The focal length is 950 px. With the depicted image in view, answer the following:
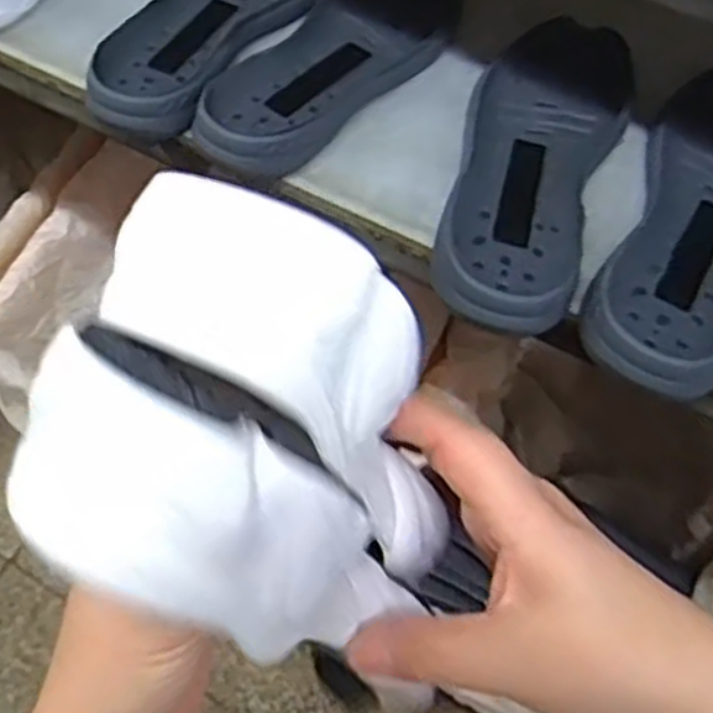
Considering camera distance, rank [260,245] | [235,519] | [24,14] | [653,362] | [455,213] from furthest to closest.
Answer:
1. [24,14]
2. [455,213]
3. [653,362]
4. [260,245]
5. [235,519]

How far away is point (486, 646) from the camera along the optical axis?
0.309m

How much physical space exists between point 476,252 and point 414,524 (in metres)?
0.300

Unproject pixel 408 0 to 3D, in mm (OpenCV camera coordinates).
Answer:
(42, -290, 751)

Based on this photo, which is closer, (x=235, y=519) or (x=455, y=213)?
(x=235, y=519)

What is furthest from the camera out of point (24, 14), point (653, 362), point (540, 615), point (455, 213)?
point (24, 14)

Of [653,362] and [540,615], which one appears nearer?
[540,615]

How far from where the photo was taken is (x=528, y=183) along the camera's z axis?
662 millimetres

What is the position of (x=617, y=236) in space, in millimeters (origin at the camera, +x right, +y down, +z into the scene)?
(167, -79, 623)

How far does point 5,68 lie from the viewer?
27.51 inches

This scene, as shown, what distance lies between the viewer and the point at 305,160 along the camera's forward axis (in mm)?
657

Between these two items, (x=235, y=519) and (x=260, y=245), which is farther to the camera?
(x=260, y=245)

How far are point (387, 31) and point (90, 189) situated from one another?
0.527m

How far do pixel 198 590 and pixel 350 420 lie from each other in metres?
0.067

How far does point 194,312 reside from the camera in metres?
0.234

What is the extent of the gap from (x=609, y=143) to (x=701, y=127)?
0.070m

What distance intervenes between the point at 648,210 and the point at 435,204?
0.455ft

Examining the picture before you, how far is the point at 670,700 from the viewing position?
0.303 m

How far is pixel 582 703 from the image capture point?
30.2 centimetres

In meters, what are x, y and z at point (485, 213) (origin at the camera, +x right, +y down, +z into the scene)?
(0.085, -0.096, 0.633)

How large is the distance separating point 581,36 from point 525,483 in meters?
0.510

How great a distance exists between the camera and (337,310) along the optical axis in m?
0.246

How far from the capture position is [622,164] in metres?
0.688
